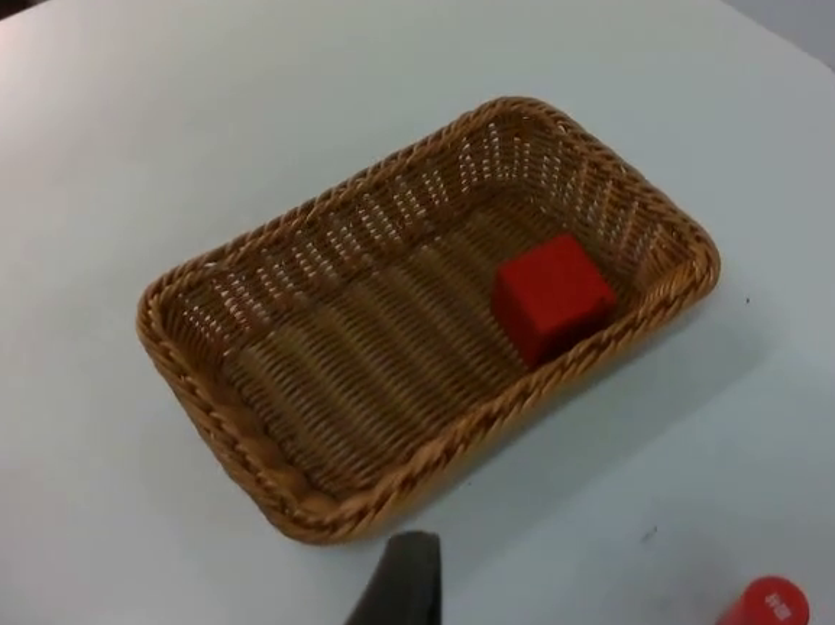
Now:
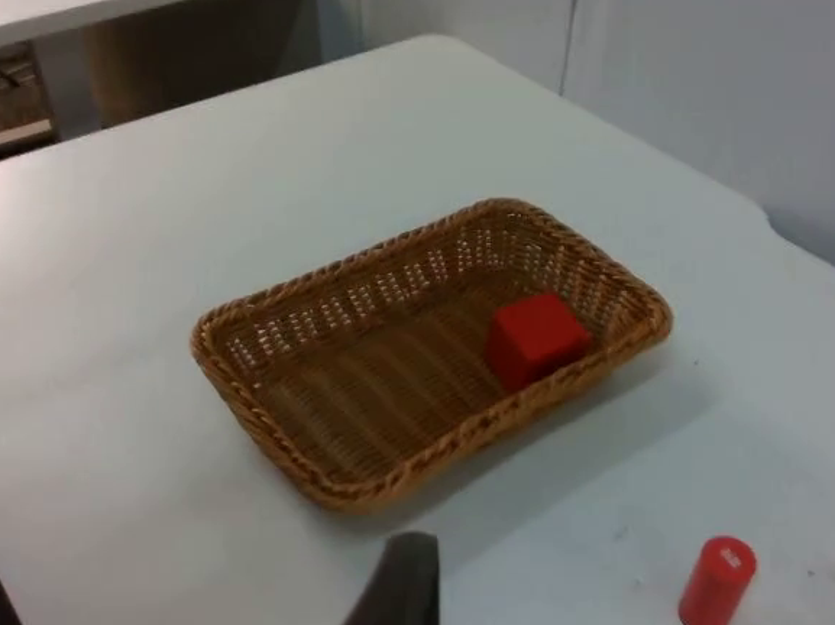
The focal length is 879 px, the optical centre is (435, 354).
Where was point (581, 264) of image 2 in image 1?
[608, 185]
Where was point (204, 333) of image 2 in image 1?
[152, 311]
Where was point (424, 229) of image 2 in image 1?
[416, 147]
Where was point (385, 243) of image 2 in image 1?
[369, 171]
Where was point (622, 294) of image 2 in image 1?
[658, 228]
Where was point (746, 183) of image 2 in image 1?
[819, 43]
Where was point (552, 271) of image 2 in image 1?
[574, 190]
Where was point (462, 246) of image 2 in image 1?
[465, 162]
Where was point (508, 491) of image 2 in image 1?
[519, 481]
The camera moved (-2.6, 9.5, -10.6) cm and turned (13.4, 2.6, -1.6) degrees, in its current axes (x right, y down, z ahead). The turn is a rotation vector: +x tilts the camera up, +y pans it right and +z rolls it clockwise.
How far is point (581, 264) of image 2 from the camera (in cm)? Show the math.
In image 1: (608, 185)
Lens distortion: small
Without the rotation = (608, 185) rotated by (-13.4, -2.6, 1.6) degrees = (566, 397)
Shift in y = 397 - 264 = 133 px
Pixels from centre = 397 - 354 = 43 px
Depth = (focal length * move down - pixels from centre * move ahead) / shift = (879 * 9.5 - 43 * (-10.6)) / 133 = (8350.5 - (-455.8)) / 133 = 8806.3 / 133 = 66.2 cm
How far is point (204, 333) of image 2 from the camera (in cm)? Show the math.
In image 1: (152, 311)
Lens distortion: small
Without the rotation = (152, 311) rotated by (-13.4, -2.6, 1.6) degrees = (101, 511)
Shift in y = 511 - 333 = 178 px
Pixels from centre = 511 - 354 = 157 px
Depth = (focal length * move down - pixels from centre * move ahead) / shift = (879 * 9.5 - 157 * (-10.6)) / 178 = (8350.5 - (-1664.2)) / 178 = 10014.7 / 178 = 56.3 cm
